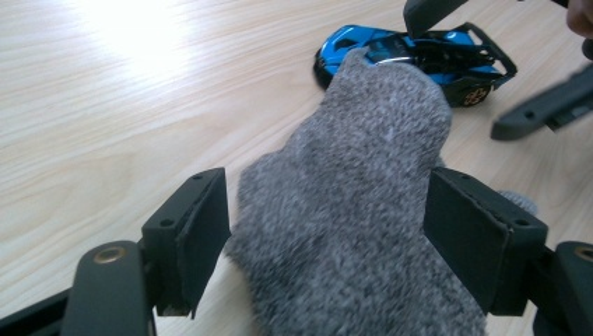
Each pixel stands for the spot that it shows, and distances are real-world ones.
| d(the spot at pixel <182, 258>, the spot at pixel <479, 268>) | 7 cm |
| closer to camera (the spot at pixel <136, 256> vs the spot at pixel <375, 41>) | The spot at pixel <136, 256> |
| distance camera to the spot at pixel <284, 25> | 26 cm |
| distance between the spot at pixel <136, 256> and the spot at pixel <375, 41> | 22 cm |
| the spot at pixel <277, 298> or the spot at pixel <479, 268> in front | The spot at pixel <479, 268> |
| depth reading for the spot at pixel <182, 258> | 7 cm |
